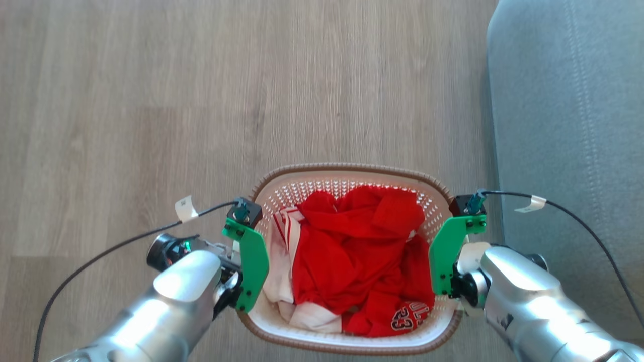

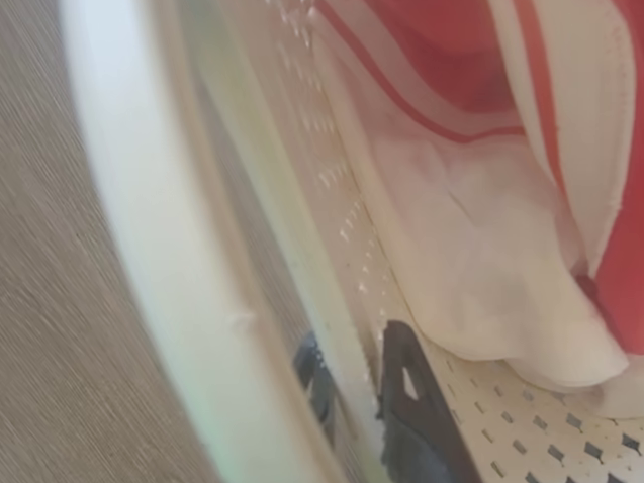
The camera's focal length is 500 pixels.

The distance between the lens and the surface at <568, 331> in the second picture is 124mm.
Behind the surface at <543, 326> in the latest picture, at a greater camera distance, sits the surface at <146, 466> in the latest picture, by 278mm.
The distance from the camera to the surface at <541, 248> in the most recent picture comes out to 125mm.
